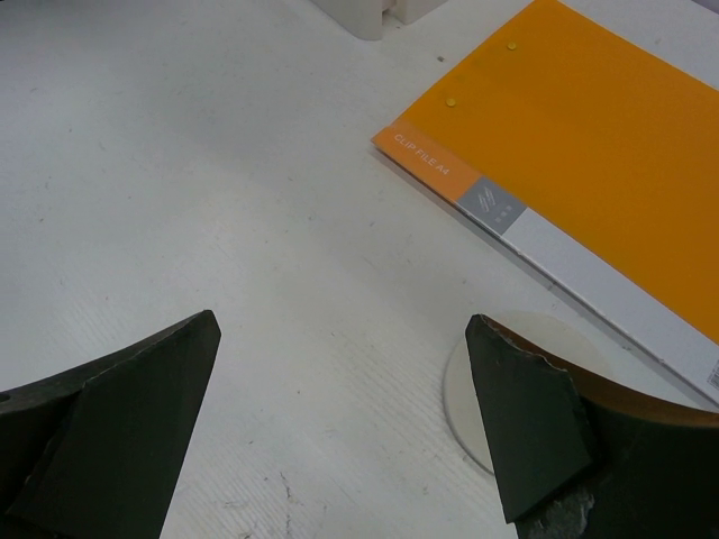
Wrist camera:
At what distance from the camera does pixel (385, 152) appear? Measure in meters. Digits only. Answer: 0.348
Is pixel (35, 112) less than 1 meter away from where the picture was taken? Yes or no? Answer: yes
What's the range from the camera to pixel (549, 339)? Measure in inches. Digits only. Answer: 11.9
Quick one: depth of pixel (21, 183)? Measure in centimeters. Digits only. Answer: 36.5
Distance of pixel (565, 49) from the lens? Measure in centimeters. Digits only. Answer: 38.7
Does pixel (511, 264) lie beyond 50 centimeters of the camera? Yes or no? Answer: no
